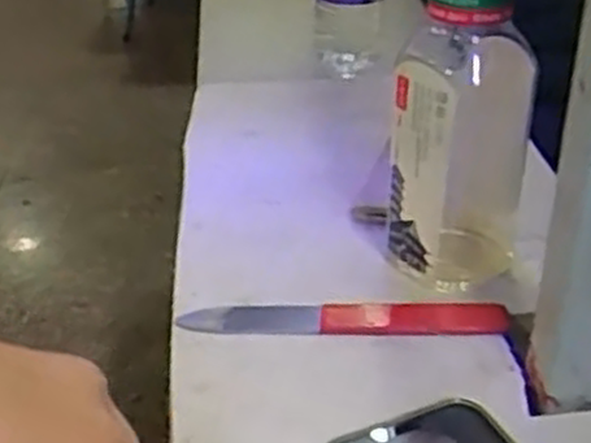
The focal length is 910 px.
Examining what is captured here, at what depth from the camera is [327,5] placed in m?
0.793

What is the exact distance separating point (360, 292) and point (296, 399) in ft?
0.286

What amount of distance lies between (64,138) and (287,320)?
1570 mm

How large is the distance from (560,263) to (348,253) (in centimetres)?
15.4

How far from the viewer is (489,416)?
0.409 meters

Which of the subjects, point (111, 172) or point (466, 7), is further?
point (111, 172)

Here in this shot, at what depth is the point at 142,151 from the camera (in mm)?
2167

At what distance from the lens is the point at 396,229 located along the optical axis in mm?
502

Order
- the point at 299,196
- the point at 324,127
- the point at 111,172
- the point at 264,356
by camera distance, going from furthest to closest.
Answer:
the point at 111,172, the point at 324,127, the point at 299,196, the point at 264,356

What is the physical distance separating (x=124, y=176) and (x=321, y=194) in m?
1.428

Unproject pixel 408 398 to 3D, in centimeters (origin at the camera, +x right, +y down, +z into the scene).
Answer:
(5.2, 8.1, 42.8)

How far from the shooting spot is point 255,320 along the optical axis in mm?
481

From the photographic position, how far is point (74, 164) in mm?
1954

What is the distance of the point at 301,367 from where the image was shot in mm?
449

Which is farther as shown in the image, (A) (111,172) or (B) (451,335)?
(A) (111,172)

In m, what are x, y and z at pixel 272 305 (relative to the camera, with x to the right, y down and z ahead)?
(-0.013, 0.045, 0.486)

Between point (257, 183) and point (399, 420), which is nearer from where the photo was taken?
point (399, 420)

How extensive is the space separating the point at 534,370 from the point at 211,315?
163 millimetres

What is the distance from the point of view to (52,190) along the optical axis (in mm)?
1968

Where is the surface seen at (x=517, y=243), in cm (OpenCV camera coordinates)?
(12.7, 1.2, 53.5)

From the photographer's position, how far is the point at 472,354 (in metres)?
0.457

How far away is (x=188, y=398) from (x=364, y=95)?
0.359 metres

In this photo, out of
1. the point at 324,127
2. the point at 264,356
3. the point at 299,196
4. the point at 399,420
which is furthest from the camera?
the point at 324,127
